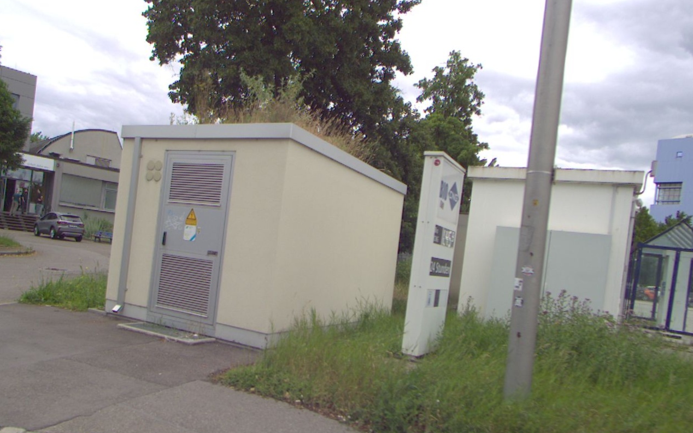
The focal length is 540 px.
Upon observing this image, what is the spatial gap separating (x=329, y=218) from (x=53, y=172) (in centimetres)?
3648

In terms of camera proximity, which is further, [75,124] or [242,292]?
[75,124]

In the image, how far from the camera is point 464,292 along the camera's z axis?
10.8 metres

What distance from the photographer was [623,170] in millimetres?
9934

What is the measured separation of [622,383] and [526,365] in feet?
4.45

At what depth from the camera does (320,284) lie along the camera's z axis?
26.3 ft

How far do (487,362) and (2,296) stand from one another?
8594mm

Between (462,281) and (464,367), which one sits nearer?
(464,367)

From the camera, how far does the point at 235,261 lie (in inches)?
278

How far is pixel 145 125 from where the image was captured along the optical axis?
785 centimetres

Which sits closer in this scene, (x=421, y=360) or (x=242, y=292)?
(x=421, y=360)

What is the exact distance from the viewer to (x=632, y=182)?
9.84m

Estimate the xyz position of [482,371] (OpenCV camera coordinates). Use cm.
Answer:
(122, 136, 503)

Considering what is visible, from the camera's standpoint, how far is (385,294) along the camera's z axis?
1063cm

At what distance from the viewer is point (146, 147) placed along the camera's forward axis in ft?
25.8

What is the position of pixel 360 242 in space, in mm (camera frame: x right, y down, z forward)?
(214, 431, 9302)

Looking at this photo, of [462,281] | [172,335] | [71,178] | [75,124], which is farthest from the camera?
[75,124]

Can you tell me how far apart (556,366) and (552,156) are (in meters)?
2.15

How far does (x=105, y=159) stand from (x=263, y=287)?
4830 cm

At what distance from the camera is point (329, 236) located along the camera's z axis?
8.22 meters

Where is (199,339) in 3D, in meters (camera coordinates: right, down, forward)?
(-1.91, 1.54, 6.76)

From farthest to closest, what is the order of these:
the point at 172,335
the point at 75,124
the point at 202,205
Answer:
the point at 75,124, the point at 202,205, the point at 172,335

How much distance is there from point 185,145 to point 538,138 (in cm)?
483
